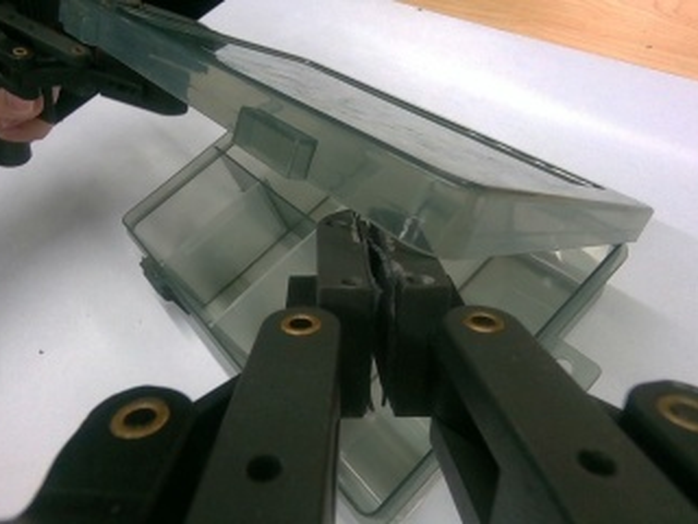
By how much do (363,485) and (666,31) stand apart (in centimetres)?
32.4

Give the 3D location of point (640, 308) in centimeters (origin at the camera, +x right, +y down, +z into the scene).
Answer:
(11.8, 1.9, 19.6)

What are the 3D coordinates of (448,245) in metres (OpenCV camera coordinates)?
(0.017, -0.003, 0.085)

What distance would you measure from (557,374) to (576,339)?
148mm

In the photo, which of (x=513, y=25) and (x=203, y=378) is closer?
(x=203, y=378)

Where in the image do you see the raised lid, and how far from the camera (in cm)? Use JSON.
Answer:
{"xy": [358, 140], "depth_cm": 9.2}

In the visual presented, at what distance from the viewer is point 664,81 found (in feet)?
0.835

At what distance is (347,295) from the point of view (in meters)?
0.082

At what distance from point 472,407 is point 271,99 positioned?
81 millimetres

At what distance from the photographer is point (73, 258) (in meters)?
0.303

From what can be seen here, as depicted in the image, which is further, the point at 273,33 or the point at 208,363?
the point at 273,33

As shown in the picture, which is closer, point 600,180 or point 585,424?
point 585,424

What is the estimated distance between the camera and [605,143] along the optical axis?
24.4cm

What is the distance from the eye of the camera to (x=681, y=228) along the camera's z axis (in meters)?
0.210

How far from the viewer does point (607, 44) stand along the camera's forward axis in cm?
31.2

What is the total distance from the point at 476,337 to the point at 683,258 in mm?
179

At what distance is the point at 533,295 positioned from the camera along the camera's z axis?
209 millimetres

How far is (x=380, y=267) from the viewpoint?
3.63 inches
